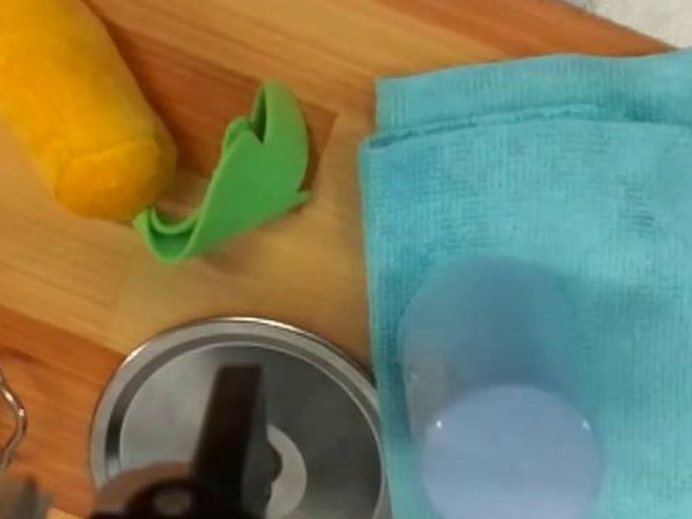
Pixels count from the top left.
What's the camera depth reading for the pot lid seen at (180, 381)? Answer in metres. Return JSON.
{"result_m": 0.296}
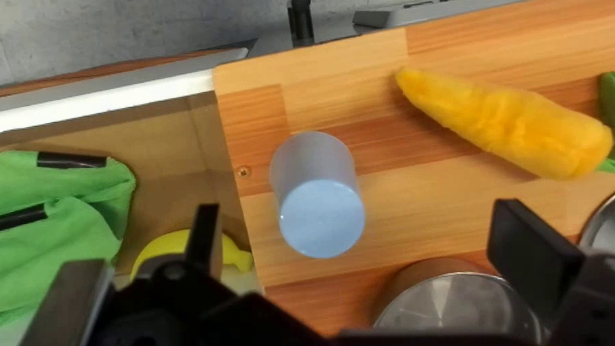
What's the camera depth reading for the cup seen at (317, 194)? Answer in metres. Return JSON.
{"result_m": 0.219}
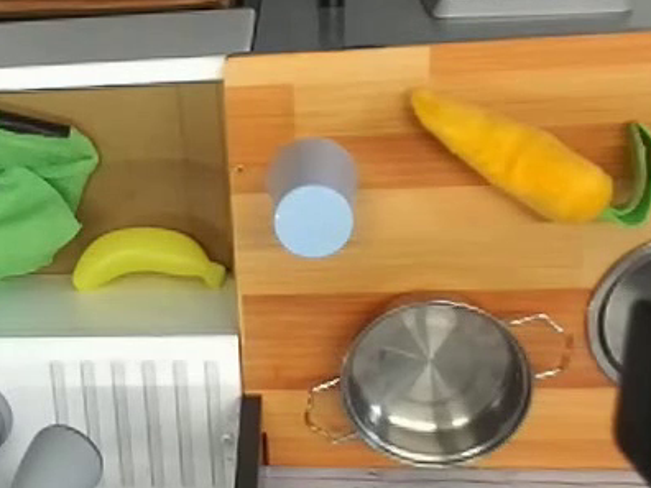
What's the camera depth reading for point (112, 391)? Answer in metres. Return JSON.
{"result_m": 0.721}
